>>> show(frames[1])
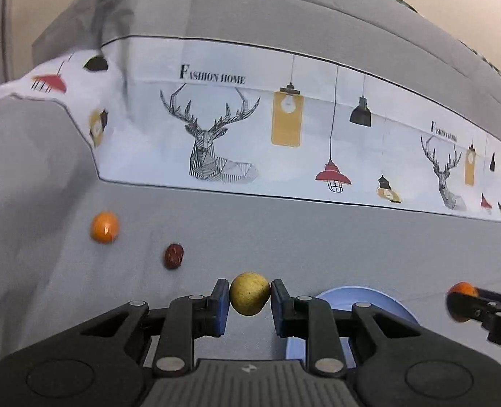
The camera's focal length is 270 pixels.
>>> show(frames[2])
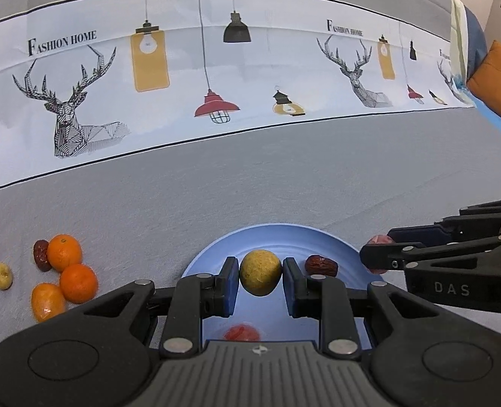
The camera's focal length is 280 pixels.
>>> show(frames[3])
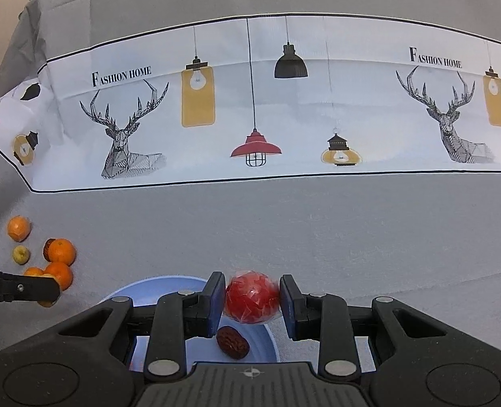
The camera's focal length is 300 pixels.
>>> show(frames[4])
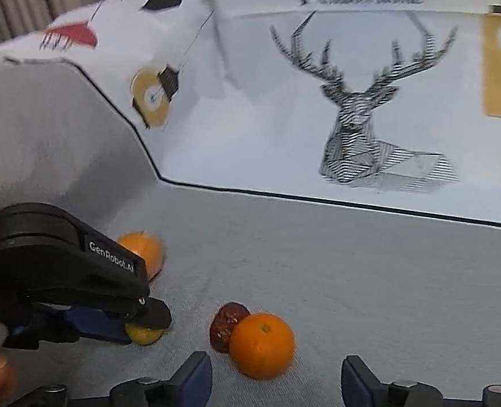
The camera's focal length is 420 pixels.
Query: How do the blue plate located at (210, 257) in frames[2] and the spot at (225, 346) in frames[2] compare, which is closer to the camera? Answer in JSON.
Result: {"answer": "spot at (225, 346) in frames[2]"}
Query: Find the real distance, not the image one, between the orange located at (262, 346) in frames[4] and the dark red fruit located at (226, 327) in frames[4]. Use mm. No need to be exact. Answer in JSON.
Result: {"answer_mm": 34}
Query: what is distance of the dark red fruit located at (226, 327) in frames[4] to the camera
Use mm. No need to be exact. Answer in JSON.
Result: {"answer_mm": 253}
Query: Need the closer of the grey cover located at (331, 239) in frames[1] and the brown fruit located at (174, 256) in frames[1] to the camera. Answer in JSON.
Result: {"answer": "brown fruit"}
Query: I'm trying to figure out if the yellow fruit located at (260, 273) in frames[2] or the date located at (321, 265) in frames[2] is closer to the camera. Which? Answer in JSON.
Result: {"answer": "yellow fruit"}
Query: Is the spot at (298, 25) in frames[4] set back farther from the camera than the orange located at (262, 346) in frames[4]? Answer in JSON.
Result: {"answer": true}
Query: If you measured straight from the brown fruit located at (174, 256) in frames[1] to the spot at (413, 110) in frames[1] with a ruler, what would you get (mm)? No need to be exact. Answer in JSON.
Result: {"answer_mm": 628}
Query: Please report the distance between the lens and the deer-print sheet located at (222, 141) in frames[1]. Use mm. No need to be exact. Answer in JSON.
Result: {"answer_mm": 493}
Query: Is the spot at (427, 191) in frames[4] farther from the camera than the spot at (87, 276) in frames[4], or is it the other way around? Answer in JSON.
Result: {"answer": "spot at (427, 191) in frames[4]"}
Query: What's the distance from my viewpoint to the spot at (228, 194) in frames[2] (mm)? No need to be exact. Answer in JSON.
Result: {"answer_mm": 337}
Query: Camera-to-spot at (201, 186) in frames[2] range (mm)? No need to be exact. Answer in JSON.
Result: {"answer_mm": 340}
